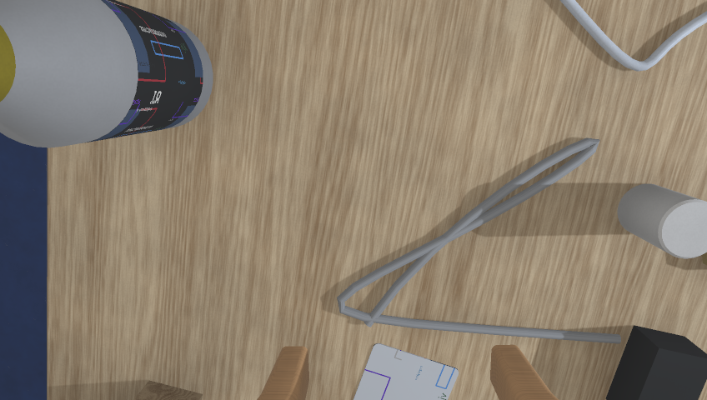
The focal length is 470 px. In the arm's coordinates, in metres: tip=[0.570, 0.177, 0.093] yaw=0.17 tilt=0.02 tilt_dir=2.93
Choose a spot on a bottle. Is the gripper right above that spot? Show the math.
Bottle: pixel (95, 72)
Where the gripper would land: (390, 256)
Gap right in the image ≈ -0.098 m
Gap up in the image ≈ 0.100 m
Image right, in the arm's axes = (cos(yaw), sin(yaw)) = (cos(0.17), sin(0.17)) = (0.986, 0.169)
Image up, in the arm's axes = (-sin(yaw), cos(yaw)) = (-0.169, 0.986)
Move = gap right * image right + gap up * image up = -0.098 * (0.986, 0.169) + 0.100 * (-0.169, 0.986) = (-0.114, 0.082) m
Goal = tip + move = (0.570, 0.177) + (-0.114, 0.082) = (0.456, 0.259) m
Distance to move = sqrt((-0.114)^2 + 0.082^2) = 0.140 m
Lined up (within 0.02 m)? 0.140 >= 0.02, so no
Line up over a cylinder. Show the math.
Cylinder: pixel (665, 219)
Where the gripper would land: (390, 256)
Gap right in the image ≈ 0.125 m
Gap up in the image ≈ 0.031 m
Image right, in the arm's axes = (cos(yaw), sin(yaw)) = (cos(0.17), sin(0.17)) = (0.986, 0.169)
Image up, in the arm's axes = (-sin(yaw), cos(yaw)) = (-0.169, 0.986)
Move = gap right * image right + gap up * image up = 0.125 * (0.986, 0.169) + 0.031 * (-0.169, 0.986) = (0.118, 0.052) m
Goal = tip + move = (0.570, 0.177) + (0.118, 0.052) = (0.688, 0.229) m
Distance to move = sqrt(0.118^2 + 0.052^2) = 0.129 m
Lined up already (within 0.02 m)? 0.129 >= 0.02, so no
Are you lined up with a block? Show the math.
Block: pixel (659, 367)
Where the gripper would land: (390, 256)
Gap right in the image ≈ 0.141 m
Gap up in the image ≈ -0.055 m
Image right, in the arm's axes = (cos(yaw), sin(yaw)) = (cos(0.17), sin(0.17)) = (0.986, 0.169)
Image up, in the arm's axes = (-sin(yaw), cos(yaw)) = (-0.169, 0.986)
Move = gap right * image right + gap up * image up = 0.141 * (0.986, 0.169) + (-0.055) * (-0.169, 0.986) = (0.148, -0.030) m
Goal = tip + move = (0.570, 0.177) + (0.148, -0.030) = (0.718, 0.147) m
Distance to move = sqrt(0.148^2 + (-0.030)^2) = 0.151 m
Lined up (within 0.02 m)? 0.151 >= 0.02, so no
